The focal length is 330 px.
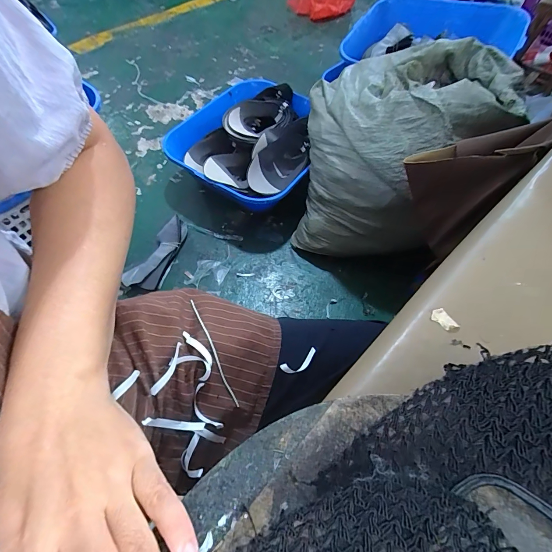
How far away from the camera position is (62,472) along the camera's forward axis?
0.169 metres

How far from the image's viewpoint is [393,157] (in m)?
0.763

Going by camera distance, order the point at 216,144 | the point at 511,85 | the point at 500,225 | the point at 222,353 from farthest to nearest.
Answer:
1. the point at 216,144
2. the point at 511,85
3. the point at 222,353
4. the point at 500,225

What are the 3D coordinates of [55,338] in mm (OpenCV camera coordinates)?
(-138, 39, 204)

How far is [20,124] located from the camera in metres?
0.178

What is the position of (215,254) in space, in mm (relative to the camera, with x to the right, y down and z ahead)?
(-210, -74, 1139)

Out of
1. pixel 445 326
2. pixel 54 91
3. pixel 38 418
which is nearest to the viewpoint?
pixel 38 418

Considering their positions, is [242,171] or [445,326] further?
[242,171]

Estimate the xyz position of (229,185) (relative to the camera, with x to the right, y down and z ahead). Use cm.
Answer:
(-15.2, -29.4, 106.5)

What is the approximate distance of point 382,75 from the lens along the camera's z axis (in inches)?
35.85

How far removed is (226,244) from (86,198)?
0.912 metres

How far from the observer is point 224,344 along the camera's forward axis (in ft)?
1.245

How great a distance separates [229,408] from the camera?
36.3cm

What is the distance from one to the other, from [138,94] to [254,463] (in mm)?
1798

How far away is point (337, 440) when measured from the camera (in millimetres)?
200

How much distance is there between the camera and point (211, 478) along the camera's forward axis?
191 mm

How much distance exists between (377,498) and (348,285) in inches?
35.62

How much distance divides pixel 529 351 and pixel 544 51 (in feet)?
5.290

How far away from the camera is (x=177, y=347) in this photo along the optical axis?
1.181 ft

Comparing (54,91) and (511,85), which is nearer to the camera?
(54,91)

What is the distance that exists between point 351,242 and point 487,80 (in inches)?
19.90

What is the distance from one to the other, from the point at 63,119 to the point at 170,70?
5.729 feet

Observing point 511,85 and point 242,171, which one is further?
point 242,171
